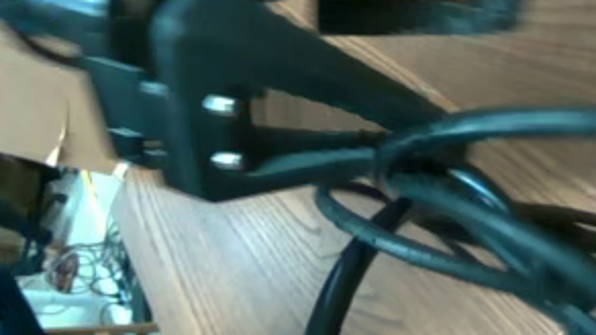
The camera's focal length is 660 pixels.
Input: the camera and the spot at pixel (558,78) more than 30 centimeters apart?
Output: Yes
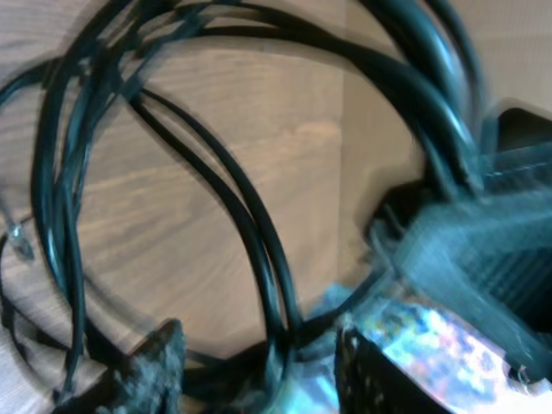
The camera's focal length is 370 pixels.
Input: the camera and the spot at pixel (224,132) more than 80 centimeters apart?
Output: No
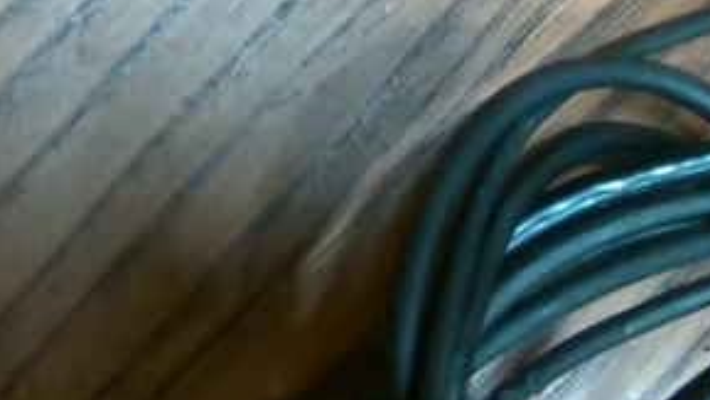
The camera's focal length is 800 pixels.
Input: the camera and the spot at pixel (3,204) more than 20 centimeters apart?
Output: No
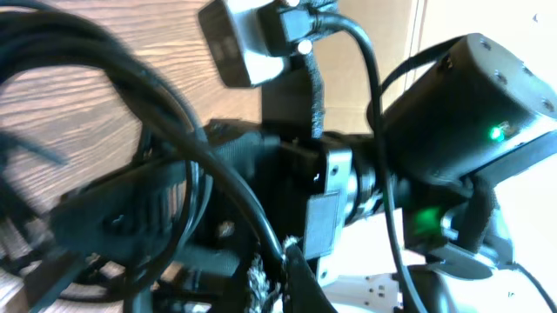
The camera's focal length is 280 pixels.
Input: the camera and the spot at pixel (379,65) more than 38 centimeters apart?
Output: Yes
